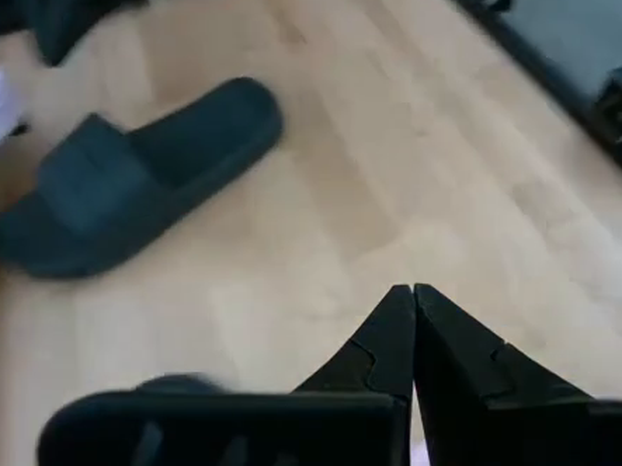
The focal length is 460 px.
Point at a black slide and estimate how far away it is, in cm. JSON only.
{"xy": [128, 174], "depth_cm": 31.1}
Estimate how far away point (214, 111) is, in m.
0.375
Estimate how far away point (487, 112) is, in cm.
40.7
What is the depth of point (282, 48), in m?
0.469
